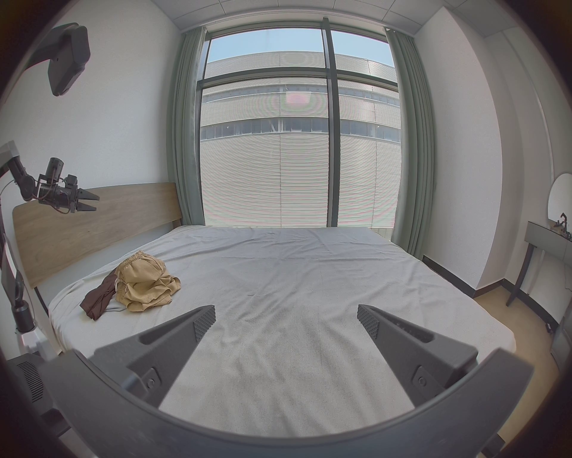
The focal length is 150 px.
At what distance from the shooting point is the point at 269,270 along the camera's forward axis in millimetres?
710

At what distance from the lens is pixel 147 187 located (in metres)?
1.03

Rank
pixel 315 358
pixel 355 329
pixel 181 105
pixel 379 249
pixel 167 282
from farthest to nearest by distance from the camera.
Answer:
pixel 181 105, pixel 379 249, pixel 167 282, pixel 355 329, pixel 315 358

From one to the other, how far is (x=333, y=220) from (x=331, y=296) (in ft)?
3.47

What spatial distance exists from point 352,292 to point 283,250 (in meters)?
0.51

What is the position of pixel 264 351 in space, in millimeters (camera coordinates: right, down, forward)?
(-53, 305, 320)

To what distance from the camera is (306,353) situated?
1.021 feet

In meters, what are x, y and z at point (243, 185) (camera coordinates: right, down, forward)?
(-0.439, -0.455, 1.535)

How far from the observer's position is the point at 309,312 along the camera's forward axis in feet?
1.47

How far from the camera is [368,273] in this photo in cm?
64.9

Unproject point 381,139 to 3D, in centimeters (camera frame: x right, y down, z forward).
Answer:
(97.5, -90.7, 128.0)

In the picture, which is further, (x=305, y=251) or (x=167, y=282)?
(x=305, y=251)

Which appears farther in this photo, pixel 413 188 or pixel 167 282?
pixel 413 188

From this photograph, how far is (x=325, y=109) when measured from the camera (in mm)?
1329

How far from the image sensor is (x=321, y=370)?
0.27 meters

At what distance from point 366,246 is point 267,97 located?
1.69 metres

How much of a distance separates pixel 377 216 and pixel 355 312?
1343mm

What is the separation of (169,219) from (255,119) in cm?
133.3

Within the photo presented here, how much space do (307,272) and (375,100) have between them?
72.43 inches

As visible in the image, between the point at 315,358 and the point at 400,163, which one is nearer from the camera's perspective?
the point at 315,358

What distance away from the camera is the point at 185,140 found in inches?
48.61

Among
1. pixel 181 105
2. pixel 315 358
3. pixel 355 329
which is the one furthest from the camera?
pixel 181 105

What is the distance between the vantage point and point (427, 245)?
125.4 centimetres
